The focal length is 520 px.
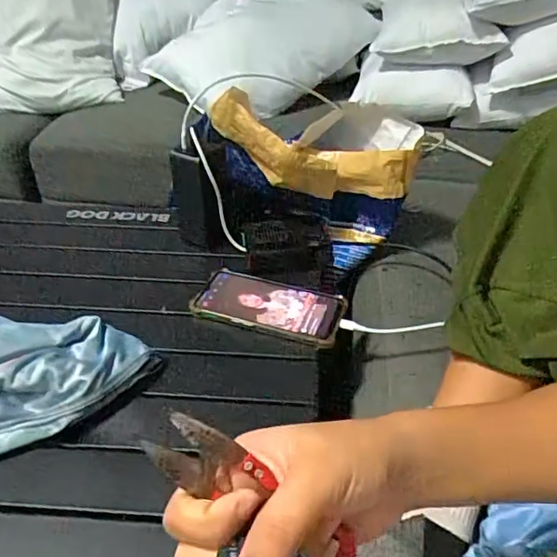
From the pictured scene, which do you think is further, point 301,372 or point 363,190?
point 363,190

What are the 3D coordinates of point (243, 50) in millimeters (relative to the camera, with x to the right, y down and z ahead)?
(-81, -527, 1200)

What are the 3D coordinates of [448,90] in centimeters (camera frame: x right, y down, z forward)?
(38.6, -42.5, 116.5)

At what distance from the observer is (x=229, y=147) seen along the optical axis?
0.700 m

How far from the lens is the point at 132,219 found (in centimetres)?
76.7

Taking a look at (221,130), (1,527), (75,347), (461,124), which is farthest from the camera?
(461,124)

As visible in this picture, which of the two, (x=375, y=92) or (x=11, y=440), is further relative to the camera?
(x=375, y=92)

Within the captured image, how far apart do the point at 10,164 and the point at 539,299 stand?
107.2cm

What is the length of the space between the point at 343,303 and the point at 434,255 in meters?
0.188

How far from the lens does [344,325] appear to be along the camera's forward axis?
57.7cm

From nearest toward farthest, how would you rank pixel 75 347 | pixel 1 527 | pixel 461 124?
pixel 1 527
pixel 75 347
pixel 461 124

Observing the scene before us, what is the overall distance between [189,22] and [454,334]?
1.159 m

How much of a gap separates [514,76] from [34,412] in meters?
1.064

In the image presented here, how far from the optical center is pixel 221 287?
2.031 feet

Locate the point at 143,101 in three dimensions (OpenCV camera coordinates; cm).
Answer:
(-34.3, -45.3, 133.3)

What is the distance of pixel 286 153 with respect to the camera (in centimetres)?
64.9

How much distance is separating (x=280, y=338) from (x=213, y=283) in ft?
0.380

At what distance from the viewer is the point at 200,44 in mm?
1161

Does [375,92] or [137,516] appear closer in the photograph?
[137,516]

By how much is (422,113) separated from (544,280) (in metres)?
0.810

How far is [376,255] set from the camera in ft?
2.413

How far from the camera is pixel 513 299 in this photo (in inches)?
17.42

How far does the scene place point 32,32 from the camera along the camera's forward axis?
1217mm
